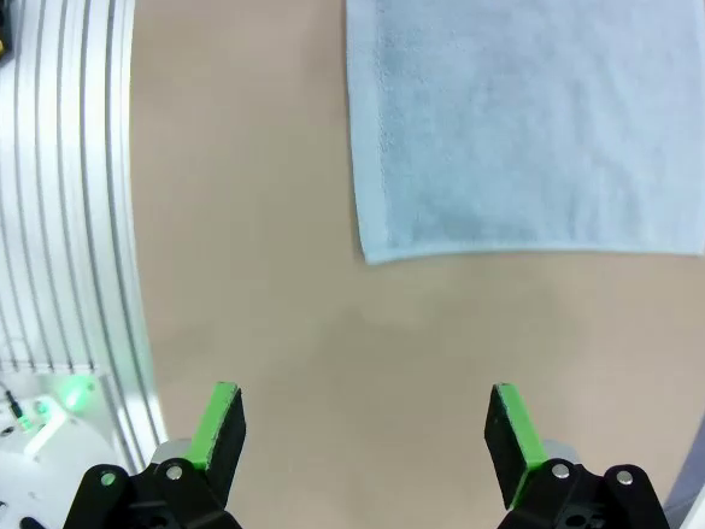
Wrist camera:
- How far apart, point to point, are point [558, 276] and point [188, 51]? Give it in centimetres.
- Best guess: 30.8 cm.
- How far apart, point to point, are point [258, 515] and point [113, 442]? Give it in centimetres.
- Best guess: 22.5 cm.
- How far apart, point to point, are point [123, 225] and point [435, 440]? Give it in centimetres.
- Best guess: 35.1 cm.
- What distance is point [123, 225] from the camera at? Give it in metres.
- Close to 0.391 m.
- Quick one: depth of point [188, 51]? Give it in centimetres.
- I'd say 24.1 cm.
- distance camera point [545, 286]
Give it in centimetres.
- It's about 31.1 cm away.
